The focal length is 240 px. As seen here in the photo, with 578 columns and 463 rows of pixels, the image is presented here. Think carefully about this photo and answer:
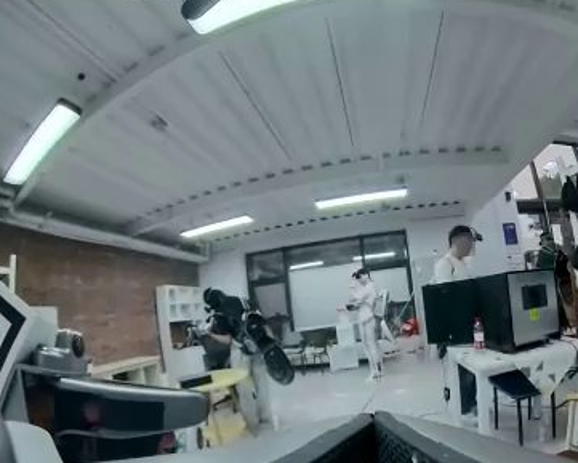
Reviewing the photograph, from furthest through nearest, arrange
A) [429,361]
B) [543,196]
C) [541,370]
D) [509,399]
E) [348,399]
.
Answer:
[543,196], [429,361], [348,399], [509,399], [541,370]

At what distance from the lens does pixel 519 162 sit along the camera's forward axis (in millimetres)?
2079

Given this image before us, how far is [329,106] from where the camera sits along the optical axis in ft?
6.927

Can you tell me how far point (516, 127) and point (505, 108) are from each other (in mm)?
393

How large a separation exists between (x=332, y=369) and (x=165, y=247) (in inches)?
141.62

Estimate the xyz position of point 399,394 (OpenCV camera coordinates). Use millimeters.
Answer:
(1139, 1795, 2057)

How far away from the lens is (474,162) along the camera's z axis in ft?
7.677

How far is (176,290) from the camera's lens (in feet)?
14.611

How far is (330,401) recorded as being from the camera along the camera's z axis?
7.722ft

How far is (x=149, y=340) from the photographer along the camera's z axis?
3766 millimetres

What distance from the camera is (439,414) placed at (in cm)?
142.4

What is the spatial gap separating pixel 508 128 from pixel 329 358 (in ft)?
13.849

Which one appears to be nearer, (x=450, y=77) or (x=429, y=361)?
(x=450, y=77)

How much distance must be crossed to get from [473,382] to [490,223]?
3.560m

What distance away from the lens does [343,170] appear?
2861mm

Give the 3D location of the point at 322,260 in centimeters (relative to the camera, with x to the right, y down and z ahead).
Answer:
(62.8, 53.9, 463.3)

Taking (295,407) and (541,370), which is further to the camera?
(295,407)

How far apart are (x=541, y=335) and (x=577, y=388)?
0.454 m

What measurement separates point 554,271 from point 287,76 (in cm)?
226.6

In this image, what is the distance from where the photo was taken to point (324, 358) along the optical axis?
12.675 feet

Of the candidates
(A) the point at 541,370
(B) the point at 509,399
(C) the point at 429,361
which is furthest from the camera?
(C) the point at 429,361

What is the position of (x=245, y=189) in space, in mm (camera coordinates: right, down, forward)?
(-551, -529, 3272)

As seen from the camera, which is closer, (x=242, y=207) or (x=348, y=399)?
(x=348, y=399)
